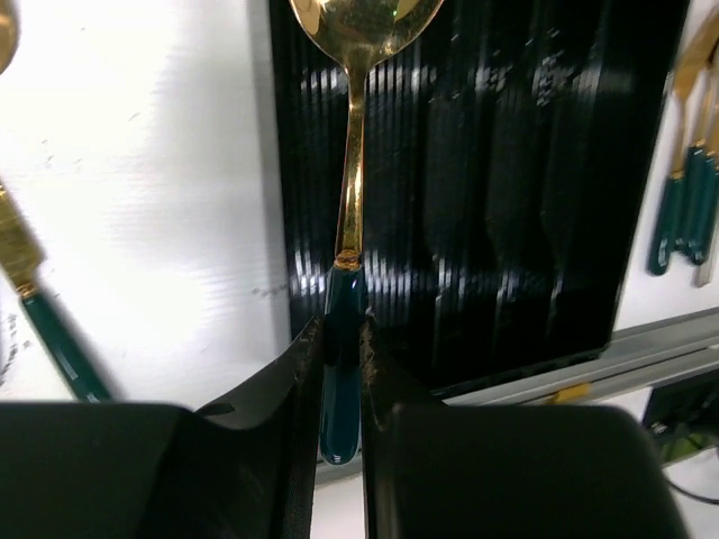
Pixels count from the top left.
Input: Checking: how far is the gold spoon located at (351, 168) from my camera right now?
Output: It's 13.4 cm away.
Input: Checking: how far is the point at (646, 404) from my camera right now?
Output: It's 42.1 cm away.
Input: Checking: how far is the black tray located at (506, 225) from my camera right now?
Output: It's 28.4 cm away.
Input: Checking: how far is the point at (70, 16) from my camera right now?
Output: It's 17.6 cm away.
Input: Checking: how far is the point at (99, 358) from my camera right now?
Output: It's 22.8 cm away.
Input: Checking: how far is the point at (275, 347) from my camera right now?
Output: It's 26.3 cm away.
